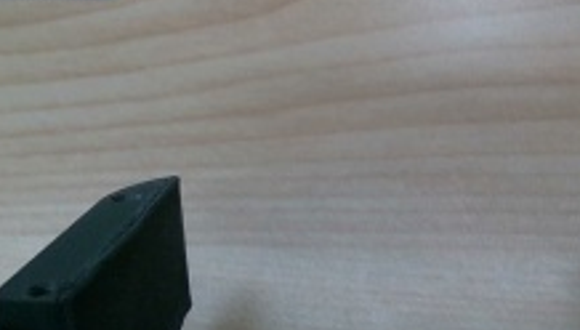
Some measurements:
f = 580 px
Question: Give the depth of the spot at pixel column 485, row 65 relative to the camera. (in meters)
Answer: 0.133 m

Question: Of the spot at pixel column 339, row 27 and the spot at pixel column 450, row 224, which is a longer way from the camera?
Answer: the spot at pixel column 339, row 27

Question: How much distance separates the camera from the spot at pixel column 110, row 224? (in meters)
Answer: 0.077 m

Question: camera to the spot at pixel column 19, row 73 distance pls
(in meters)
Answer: 0.156 m

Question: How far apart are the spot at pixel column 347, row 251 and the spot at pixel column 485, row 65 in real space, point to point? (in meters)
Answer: 0.057 m

